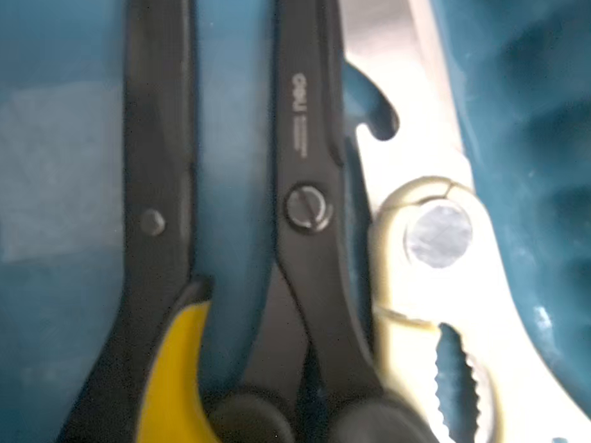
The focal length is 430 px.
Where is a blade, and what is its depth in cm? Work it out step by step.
Position in the image: (394, 49)
Edge pixels: (346, 56), (438, 34)
Size in the image = sqrt((438 - 346)^2 + (56 - 34)^2) = 95 px
Actual size ≈ 1.9 cm
Distance = focal length * actual size / size in the image = 430 * 1.9 / 95 = 8.6 cm
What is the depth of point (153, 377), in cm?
7.5
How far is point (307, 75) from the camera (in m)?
0.081
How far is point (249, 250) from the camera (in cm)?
9.1
